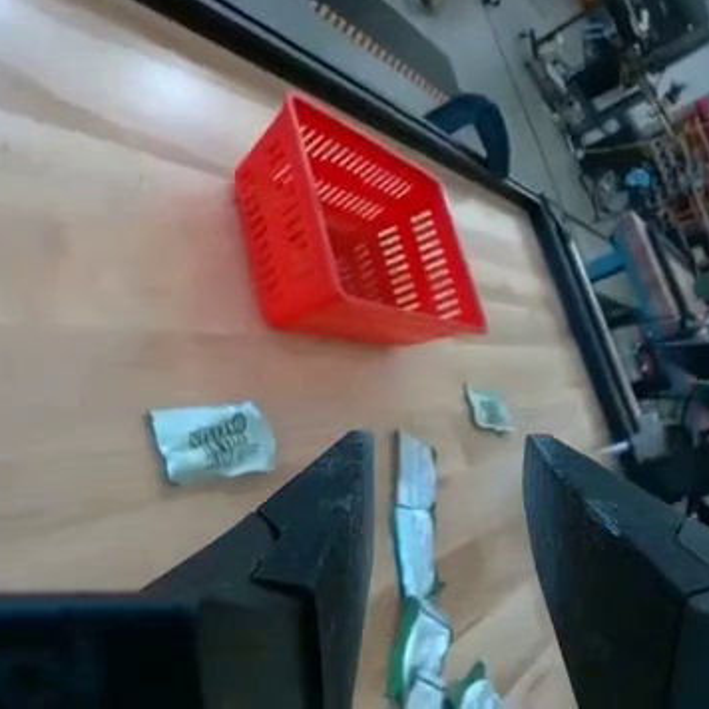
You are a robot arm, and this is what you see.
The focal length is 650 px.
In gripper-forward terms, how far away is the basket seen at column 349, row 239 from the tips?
0.322 m
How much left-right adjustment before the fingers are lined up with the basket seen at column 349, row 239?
left 0.043 m
